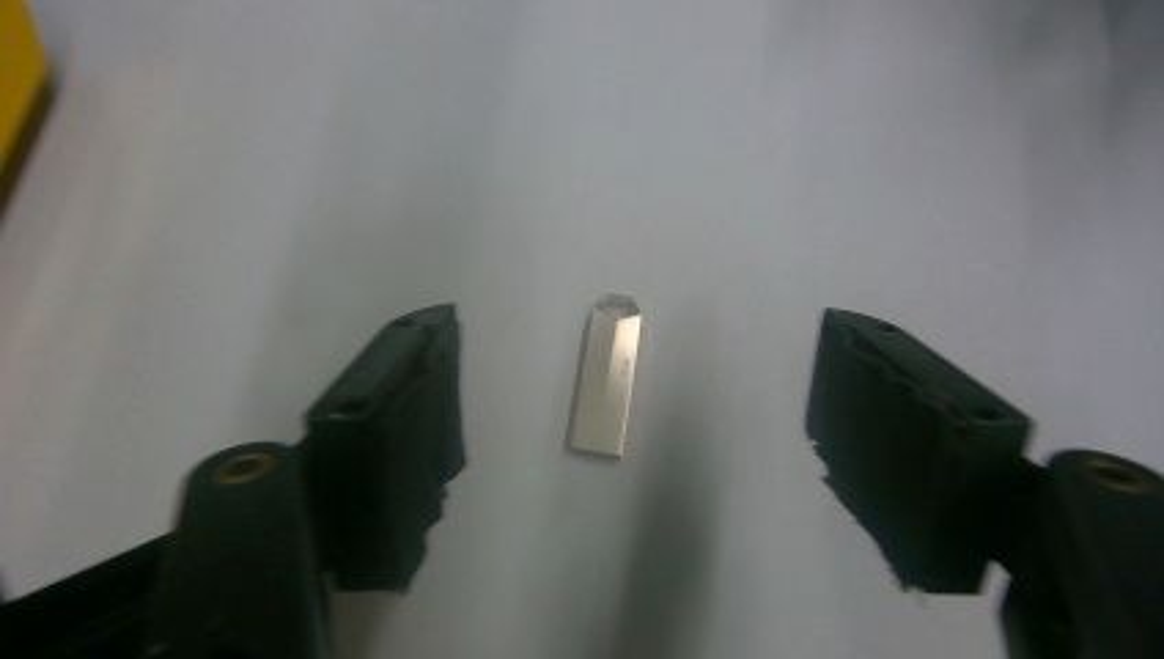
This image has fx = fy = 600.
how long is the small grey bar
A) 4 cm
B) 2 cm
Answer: A) 4 cm
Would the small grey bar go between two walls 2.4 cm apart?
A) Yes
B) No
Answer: A) Yes
